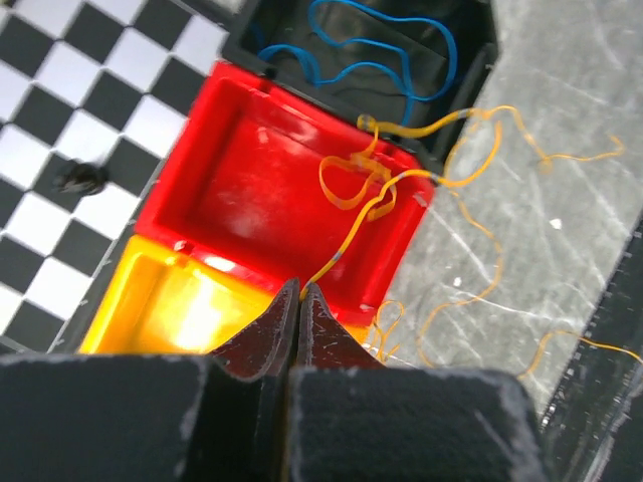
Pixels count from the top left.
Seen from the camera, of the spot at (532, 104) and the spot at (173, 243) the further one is the spot at (532, 104).
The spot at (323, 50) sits 32.0 centimetres from the camera.
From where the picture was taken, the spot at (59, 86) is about 28.5 centimetres away.
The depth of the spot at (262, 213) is 32.4 centimetres.
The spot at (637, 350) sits 36.7 centimetres from the camera.
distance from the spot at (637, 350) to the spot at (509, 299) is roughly 13.8 centimetres
